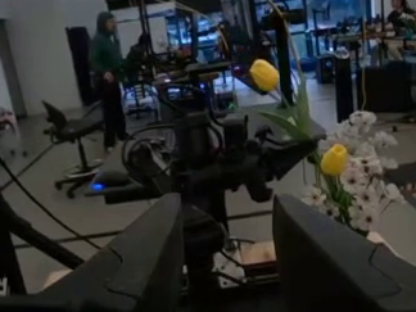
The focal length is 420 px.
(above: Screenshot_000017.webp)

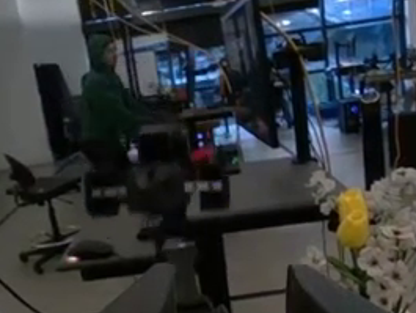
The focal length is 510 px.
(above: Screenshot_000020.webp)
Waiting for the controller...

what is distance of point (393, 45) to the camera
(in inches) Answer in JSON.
{"value_in": 228}
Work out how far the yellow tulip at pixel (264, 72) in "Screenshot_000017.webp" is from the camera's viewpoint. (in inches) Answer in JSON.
{"value_in": 27}
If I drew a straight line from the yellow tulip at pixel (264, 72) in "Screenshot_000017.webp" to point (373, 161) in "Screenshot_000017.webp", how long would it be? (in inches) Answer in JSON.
{"value_in": 9}
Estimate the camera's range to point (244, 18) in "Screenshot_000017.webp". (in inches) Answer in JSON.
{"value_in": 50}
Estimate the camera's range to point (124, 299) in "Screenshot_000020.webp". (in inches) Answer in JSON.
{"value_in": 3}
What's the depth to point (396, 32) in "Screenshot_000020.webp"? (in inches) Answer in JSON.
{"value_in": 226}
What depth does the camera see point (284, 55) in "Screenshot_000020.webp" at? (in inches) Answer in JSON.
{"value_in": 58}
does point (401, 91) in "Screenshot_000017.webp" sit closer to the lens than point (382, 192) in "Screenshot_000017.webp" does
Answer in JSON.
{"value": false}
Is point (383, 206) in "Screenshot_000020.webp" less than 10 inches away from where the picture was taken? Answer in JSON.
{"value": false}
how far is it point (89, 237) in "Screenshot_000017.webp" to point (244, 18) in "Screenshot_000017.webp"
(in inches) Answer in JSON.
{"value_in": 86}
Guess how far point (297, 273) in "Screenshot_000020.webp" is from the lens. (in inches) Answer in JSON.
{"value_in": 4}
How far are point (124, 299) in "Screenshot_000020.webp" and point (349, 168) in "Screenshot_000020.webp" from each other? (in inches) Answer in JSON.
{"value_in": 193}
